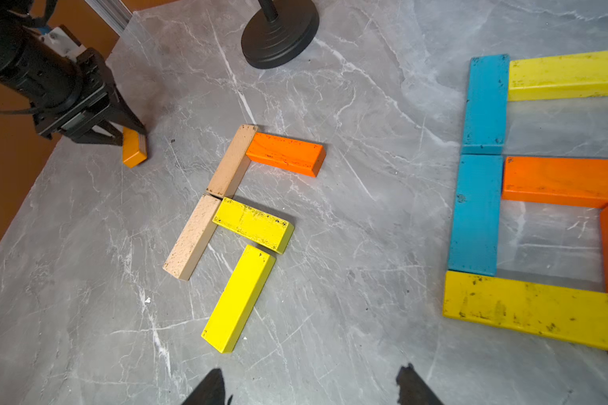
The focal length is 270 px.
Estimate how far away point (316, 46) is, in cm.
34.7
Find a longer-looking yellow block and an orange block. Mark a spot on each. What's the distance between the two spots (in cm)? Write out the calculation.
Longer-looking yellow block: pixel (221, 333), depth ≈ 24.0 cm
Orange block: pixel (572, 182), depth ≈ 18.4 cm
Gap in the image plane ≈ 28.7 cm
Depth gap = 24.0 - 18.4 = 5.6 cm
Distance = √(gap in the image plane² + depth gap²) = √(28.7² + 5.6²) = 29.2 cm
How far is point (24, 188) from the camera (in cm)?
48.8
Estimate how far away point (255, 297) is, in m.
0.251
